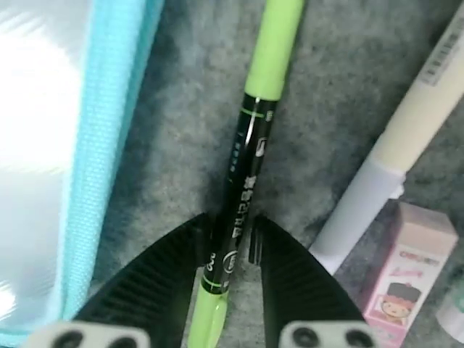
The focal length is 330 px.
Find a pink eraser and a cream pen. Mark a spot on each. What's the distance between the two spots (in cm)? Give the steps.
Pink eraser: at (402, 278), depth ≈ 10.6 cm
Cream pen: at (407, 137), depth ≈ 8.8 cm
Gap across the image ≈ 4.4 cm
Depth gap = 10.6 - 8.8 = 1.8 cm
Distance = sqrt(gap across the image^2 + depth gap^2) = sqrt(4.4^2 + 1.8^2) = 4.8 cm
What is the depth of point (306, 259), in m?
0.102
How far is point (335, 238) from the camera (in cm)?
10.8
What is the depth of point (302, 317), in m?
0.082
